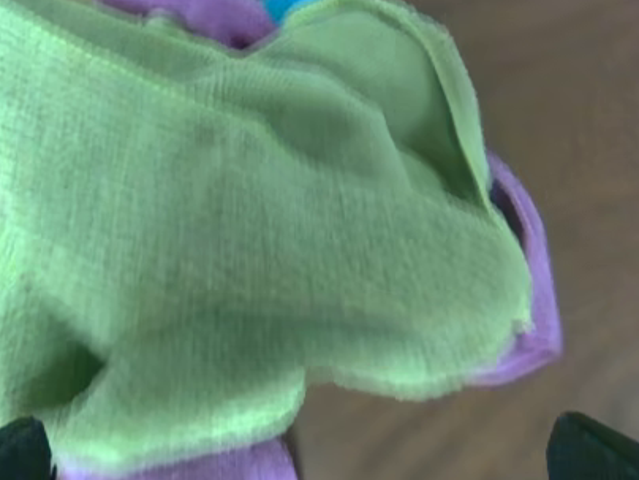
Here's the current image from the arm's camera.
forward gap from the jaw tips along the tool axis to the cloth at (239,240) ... 6.6 cm
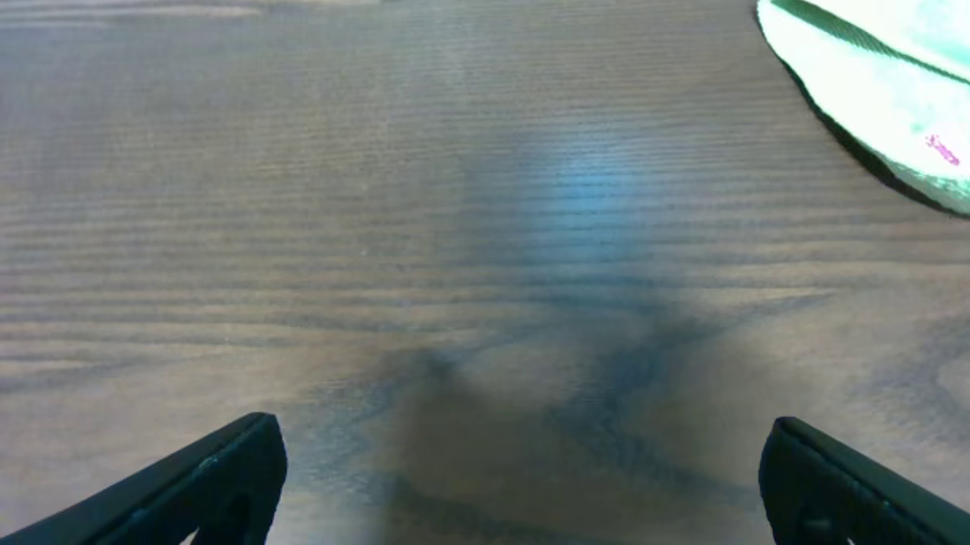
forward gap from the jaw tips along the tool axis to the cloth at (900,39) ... 18.5 cm
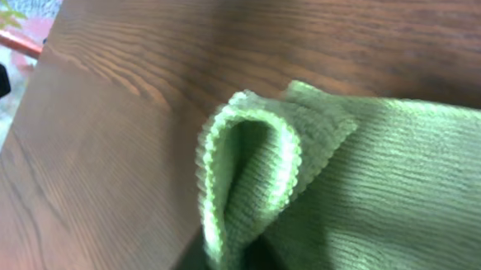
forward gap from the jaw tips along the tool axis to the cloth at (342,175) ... 4.0 cm
